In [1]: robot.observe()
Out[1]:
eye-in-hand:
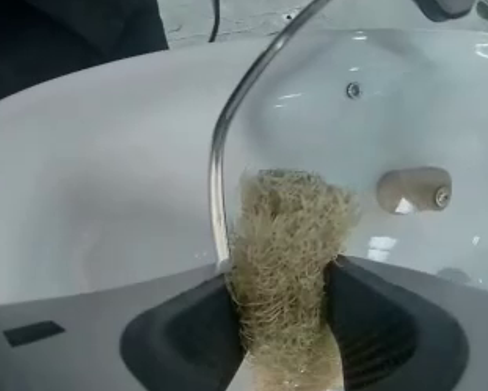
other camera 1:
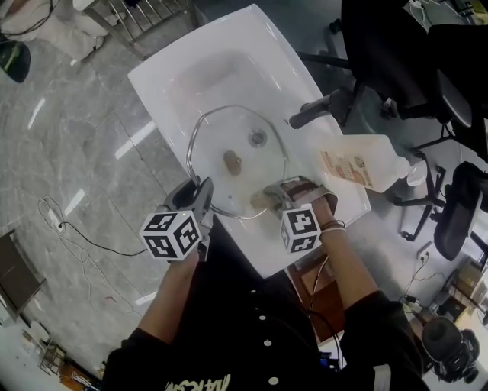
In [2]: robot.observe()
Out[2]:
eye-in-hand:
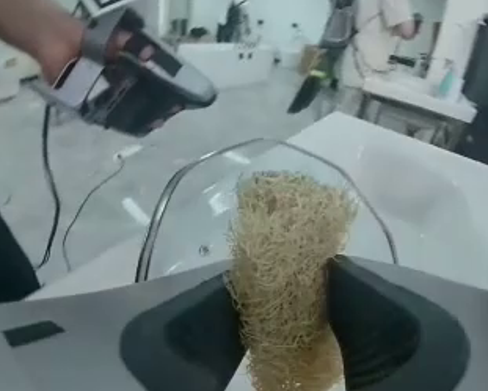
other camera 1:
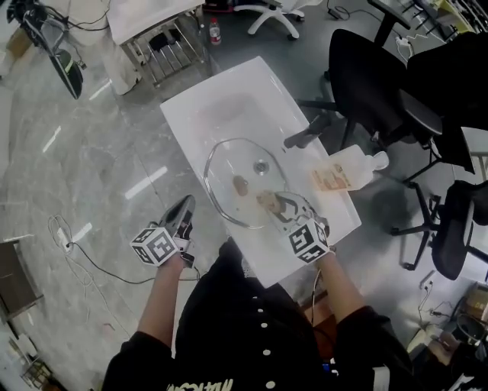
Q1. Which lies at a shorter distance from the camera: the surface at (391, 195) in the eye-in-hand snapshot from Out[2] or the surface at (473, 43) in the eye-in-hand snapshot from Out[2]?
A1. surface at (391, 195) in the eye-in-hand snapshot from Out[2]

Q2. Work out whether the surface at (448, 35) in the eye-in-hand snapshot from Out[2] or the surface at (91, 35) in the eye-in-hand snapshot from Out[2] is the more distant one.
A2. surface at (448, 35) in the eye-in-hand snapshot from Out[2]

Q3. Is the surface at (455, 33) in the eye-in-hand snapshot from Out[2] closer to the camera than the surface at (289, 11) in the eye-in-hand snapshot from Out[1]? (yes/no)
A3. yes

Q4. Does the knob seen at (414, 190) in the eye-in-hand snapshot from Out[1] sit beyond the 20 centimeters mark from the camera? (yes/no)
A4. no

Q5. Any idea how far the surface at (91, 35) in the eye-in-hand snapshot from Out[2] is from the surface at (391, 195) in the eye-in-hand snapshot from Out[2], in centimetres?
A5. 47.1

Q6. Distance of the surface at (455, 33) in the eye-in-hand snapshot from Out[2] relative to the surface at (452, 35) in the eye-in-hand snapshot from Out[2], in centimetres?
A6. 2.5

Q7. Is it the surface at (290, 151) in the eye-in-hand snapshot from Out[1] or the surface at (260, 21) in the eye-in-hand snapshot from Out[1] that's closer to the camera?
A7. surface at (290, 151) in the eye-in-hand snapshot from Out[1]

